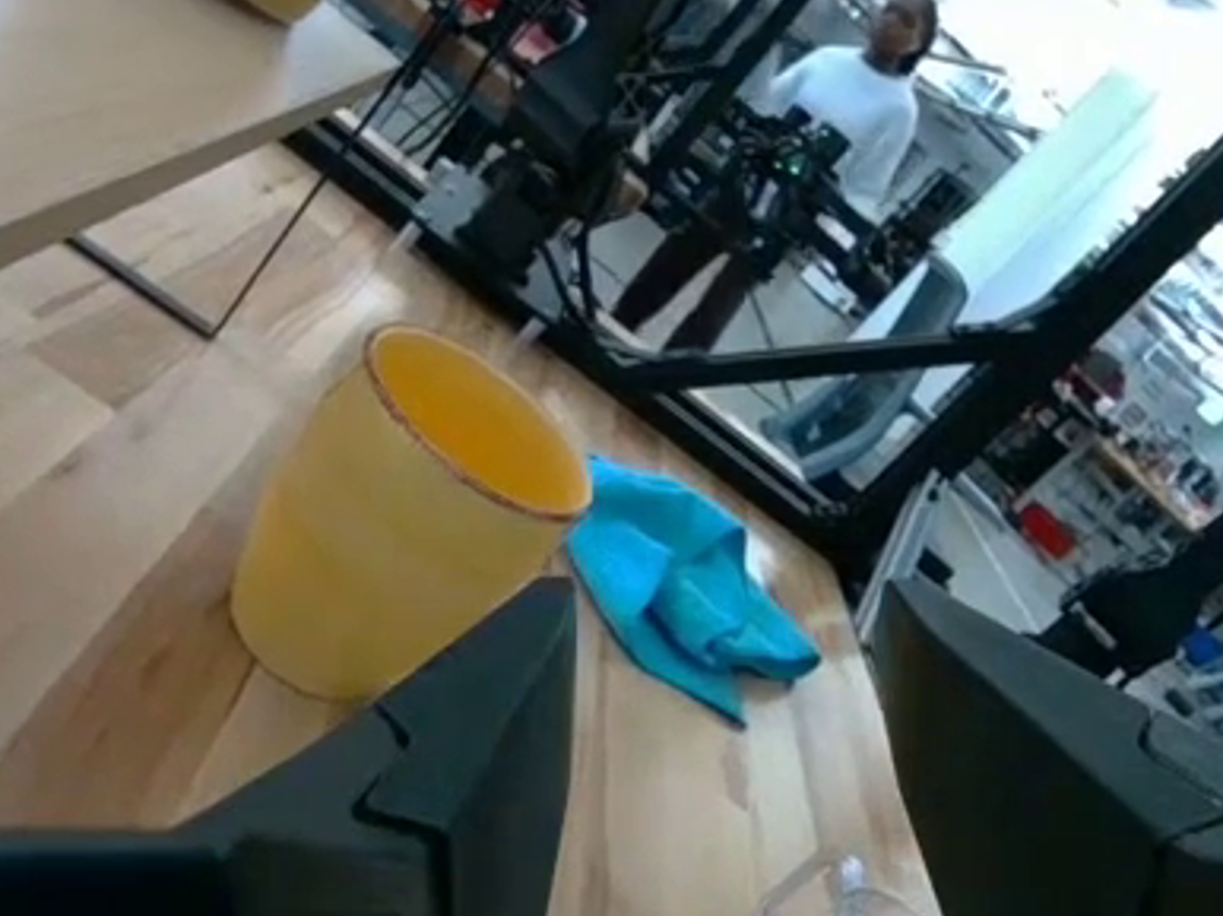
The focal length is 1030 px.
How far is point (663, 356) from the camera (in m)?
0.794
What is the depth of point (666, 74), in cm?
68.3
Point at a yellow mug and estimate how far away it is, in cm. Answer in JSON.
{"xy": [429, 492], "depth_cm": 29.5}
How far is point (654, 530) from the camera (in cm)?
55.8
